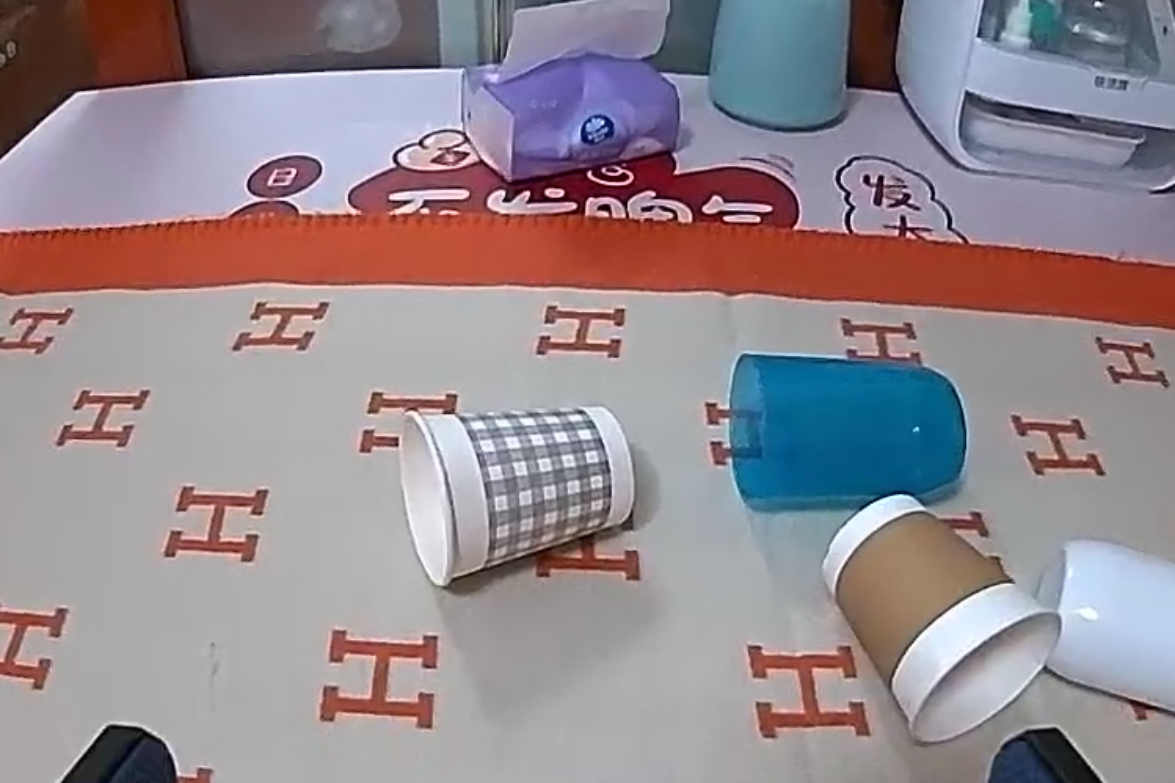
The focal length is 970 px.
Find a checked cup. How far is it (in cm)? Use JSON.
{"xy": [523, 488], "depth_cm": 38.0}
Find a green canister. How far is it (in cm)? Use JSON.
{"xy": [782, 33], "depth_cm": 66.9}
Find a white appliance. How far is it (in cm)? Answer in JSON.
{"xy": [1072, 22], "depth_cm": 60.4}
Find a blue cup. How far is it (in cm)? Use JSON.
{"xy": [847, 433], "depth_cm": 41.4}
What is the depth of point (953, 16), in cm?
62.2
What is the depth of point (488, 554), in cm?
38.3
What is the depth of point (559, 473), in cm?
38.9
